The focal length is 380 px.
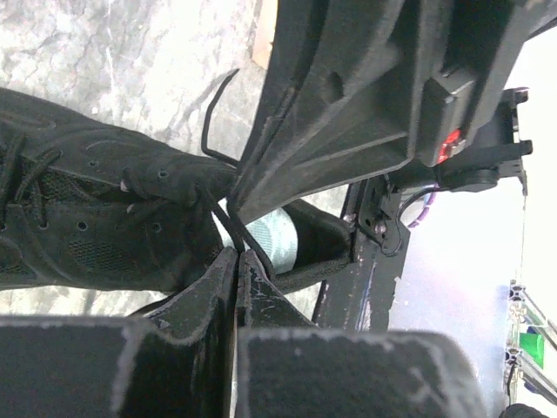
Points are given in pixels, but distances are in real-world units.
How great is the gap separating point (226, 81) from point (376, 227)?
23.1cm

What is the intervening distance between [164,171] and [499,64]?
128 millimetres

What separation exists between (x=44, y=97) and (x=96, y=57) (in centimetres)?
4.6

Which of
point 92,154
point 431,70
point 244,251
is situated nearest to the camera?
point 431,70

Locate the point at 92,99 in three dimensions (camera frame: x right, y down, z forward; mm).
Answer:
(-122, -72, 239)

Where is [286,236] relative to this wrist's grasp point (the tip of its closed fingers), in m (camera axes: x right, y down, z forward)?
(0.020, -0.003, 0.065)

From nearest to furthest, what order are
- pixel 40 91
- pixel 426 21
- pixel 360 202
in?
pixel 426 21
pixel 40 91
pixel 360 202

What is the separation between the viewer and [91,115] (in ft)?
0.78

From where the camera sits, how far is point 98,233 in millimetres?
154

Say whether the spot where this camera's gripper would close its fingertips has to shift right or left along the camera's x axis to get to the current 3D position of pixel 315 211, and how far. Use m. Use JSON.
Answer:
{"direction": "right", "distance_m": 0.037}

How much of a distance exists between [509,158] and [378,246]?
158 mm

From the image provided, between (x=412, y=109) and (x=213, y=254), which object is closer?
(x=412, y=109)

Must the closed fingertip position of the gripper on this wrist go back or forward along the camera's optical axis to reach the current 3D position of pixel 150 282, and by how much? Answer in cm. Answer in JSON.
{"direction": "forward", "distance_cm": 2.7}

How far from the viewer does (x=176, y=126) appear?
0.28 meters

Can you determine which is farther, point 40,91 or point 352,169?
point 40,91

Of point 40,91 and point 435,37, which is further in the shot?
point 40,91

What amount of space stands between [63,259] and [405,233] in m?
0.41

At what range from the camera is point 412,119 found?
0.14 m

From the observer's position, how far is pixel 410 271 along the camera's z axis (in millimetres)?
486

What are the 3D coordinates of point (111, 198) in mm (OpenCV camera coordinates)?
(-71, -4, 156)

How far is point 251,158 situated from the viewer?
0.15m

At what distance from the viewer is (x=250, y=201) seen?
0.16 meters

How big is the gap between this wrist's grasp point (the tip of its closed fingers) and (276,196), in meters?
0.03

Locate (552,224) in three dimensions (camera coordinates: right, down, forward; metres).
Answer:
(0.642, 0.036, 0.914)

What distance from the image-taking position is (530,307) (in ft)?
2.47

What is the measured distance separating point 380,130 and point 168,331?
0.361 ft

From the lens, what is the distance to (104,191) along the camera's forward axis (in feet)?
0.51
